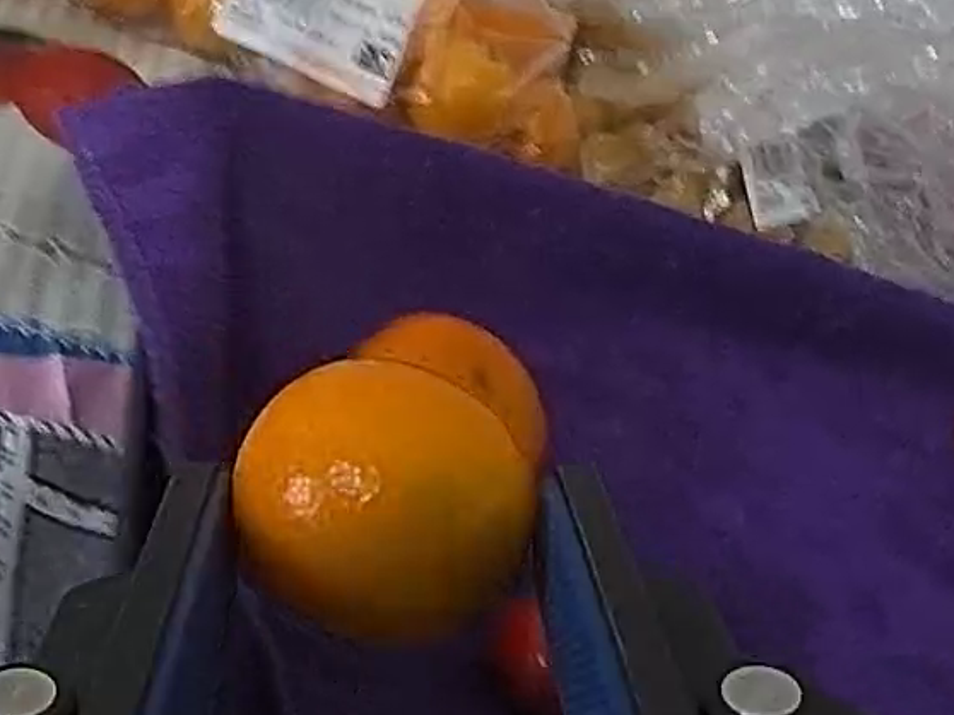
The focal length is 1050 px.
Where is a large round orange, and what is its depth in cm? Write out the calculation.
Pixel: (378, 493)
Edges: (251, 429), (513, 574)
Size in the image = sqrt((513 - 251)^2 + (574 - 429)^2) = 299 px
Real size: about 3.2 cm
Depth = focal length * real size / size in the image = 1050 * 3.2 / 299 = 11.2 cm
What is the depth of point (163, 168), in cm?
20.3
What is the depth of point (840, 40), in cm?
31.5
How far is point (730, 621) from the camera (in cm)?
20.9
